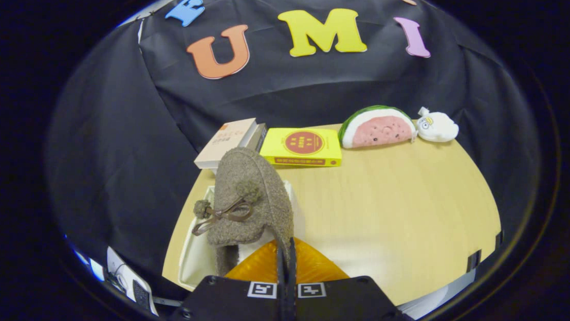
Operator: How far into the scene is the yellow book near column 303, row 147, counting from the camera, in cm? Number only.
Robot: 54.5
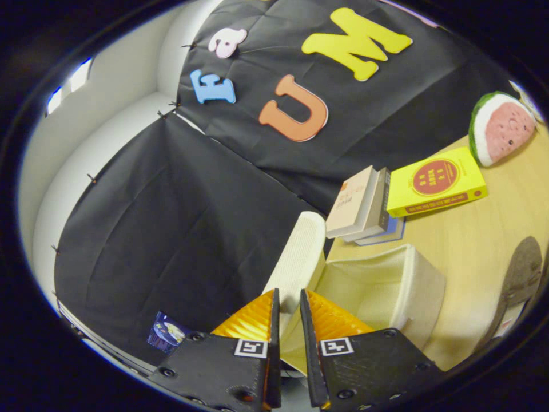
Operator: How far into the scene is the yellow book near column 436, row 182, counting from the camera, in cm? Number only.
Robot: 31.4
